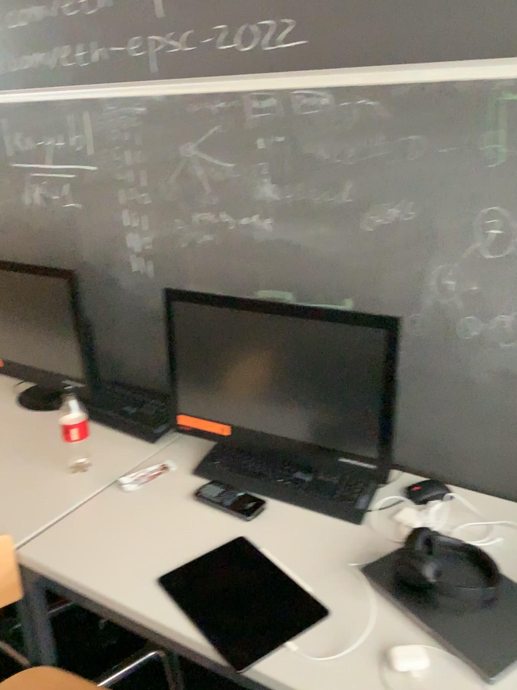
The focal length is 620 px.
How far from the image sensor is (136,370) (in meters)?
2.00

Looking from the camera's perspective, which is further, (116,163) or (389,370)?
(116,163)

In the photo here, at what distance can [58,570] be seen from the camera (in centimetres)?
123

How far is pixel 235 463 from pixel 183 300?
43 centimetres

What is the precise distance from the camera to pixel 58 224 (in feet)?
6.52

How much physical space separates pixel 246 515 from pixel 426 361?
0.55 meters

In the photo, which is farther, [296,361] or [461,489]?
[461,489]

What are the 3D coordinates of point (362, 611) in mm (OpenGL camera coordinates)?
(189, -480, -1112)

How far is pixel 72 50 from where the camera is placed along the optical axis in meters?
1.88

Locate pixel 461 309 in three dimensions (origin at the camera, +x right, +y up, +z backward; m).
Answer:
(0.45, 0.08, -1.37)

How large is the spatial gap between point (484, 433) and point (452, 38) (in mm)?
873

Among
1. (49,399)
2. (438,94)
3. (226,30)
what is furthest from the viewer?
(49,399)

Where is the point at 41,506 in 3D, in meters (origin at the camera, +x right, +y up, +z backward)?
(-0.51, -0.38, -1.44)

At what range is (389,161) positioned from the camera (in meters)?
1.35

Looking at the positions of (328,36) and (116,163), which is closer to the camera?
(328,36)

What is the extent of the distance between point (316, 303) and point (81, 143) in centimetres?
88

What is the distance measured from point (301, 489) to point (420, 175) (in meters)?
0.76

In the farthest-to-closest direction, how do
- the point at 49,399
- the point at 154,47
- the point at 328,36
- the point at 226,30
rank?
the point at 49,399 > the point at 154,47 > the point at 226,30 > the point at 328,36

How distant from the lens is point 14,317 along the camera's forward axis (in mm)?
1876

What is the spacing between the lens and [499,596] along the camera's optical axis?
113 centimetres

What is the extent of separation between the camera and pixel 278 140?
1.48 meters

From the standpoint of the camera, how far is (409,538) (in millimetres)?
1186

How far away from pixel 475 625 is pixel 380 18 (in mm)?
1259
